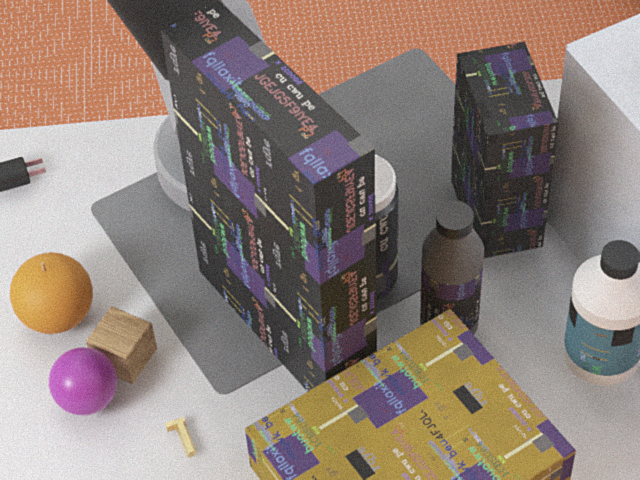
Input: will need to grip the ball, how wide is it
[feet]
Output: Somewhere near 0.2 feet.
